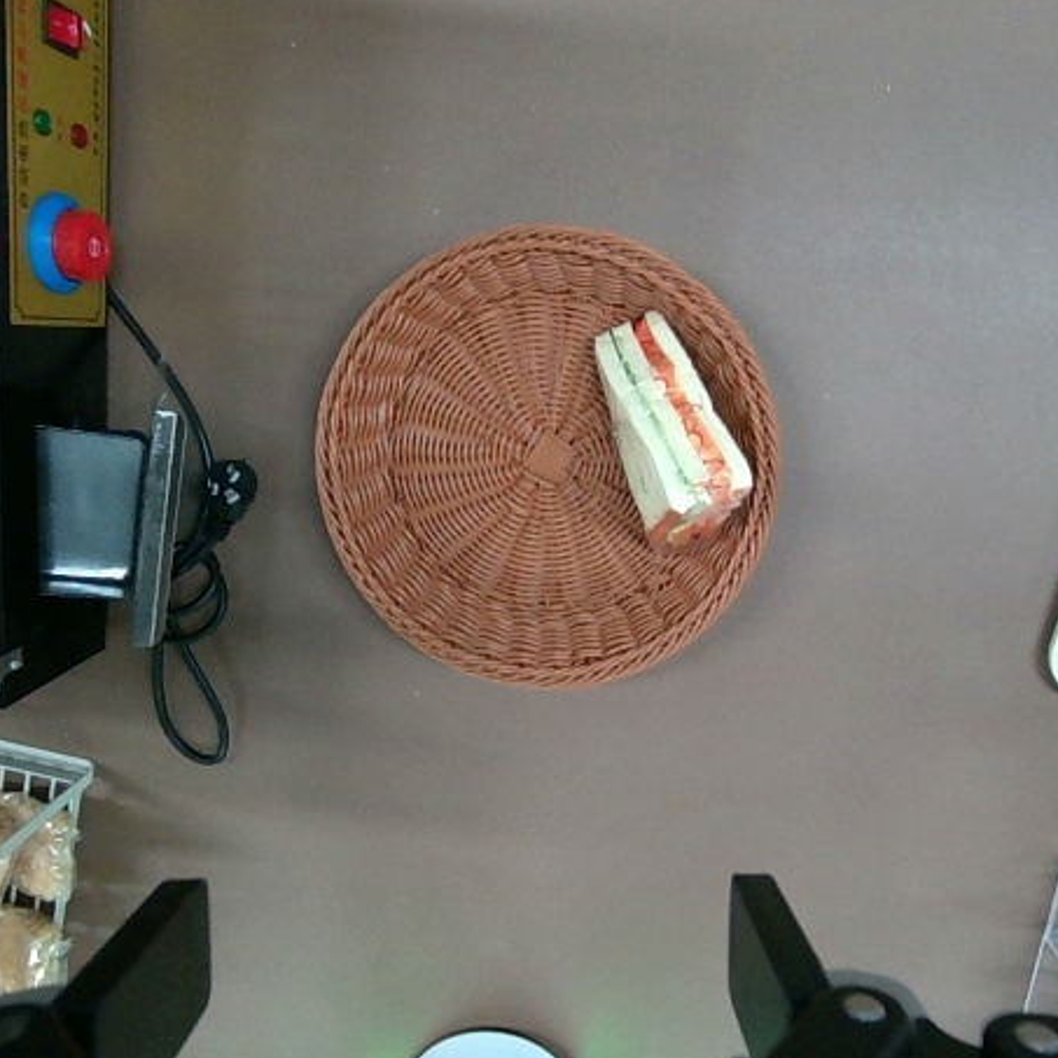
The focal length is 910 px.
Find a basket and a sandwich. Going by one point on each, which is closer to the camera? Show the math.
Basket: pixel (475, 456), depth ≈ 60.5 cm
Sandwich: pixel (669, 430), depth ≈ 52.6 cm
Comparison: 52.6 < 60.5
Closer: sandwich
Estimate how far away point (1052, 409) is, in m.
0.602
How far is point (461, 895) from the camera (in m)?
0.681
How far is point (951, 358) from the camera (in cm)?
59.7
